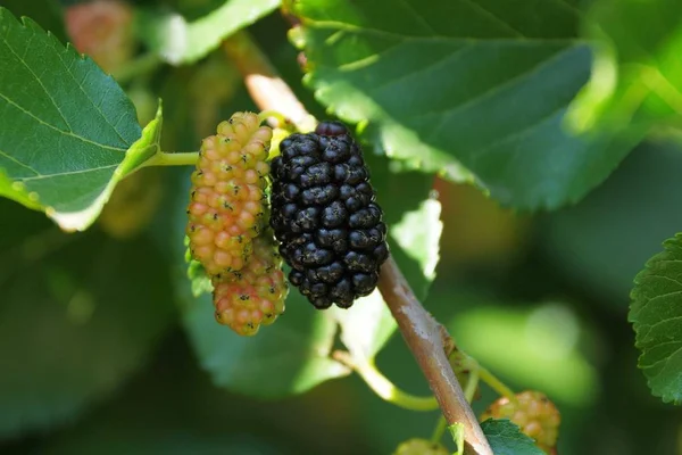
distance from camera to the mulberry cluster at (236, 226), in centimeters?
around 19.3 cm
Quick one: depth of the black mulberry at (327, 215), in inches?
around 7.8 in
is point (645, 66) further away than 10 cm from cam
yes
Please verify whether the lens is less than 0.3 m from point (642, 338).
yes
